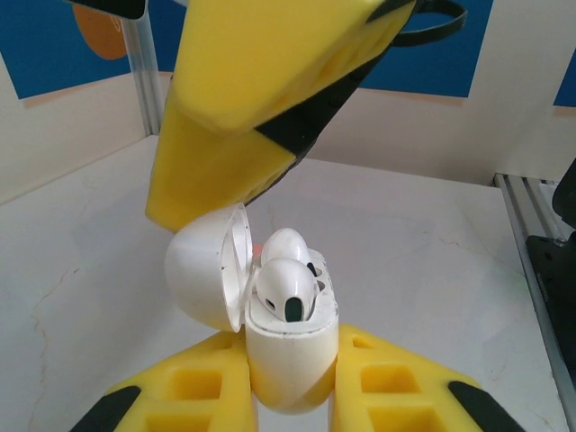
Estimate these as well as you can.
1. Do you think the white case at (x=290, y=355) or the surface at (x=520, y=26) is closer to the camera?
the white case at (x=290, y=355)
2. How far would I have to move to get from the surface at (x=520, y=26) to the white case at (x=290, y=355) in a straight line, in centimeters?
64 centimeters
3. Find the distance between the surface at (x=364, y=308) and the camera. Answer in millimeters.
353 millimeters
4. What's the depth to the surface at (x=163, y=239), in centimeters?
45 centimeters
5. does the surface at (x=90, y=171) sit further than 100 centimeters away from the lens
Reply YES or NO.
NO
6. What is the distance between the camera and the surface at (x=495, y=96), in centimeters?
57 centimeters
